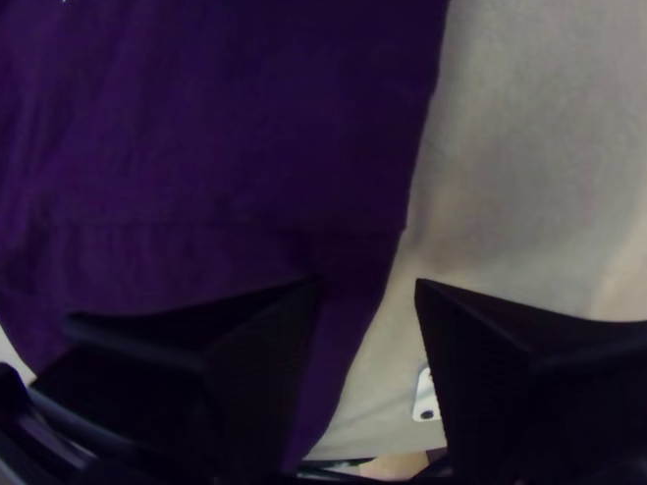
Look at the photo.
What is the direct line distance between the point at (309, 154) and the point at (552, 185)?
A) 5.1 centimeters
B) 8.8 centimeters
B) 8.8 centimeters
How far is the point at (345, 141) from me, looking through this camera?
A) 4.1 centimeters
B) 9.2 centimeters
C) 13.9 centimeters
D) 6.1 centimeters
B) 9.2 centimeters
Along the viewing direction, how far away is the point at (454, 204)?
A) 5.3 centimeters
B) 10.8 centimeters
B) 10.8 centimeters
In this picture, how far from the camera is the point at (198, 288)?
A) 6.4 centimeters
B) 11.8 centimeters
B) 11.8 centimeters
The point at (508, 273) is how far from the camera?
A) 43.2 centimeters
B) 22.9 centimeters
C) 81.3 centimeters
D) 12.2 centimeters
D) 12.2 centimeters
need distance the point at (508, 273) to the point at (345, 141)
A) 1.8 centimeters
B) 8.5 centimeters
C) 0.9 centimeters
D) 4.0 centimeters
B) 8.5 centimeters
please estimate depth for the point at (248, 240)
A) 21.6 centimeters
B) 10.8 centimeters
B) 10.8 centimeters
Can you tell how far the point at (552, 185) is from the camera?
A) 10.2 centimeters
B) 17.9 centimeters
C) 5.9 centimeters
A) 10.2 centimeters
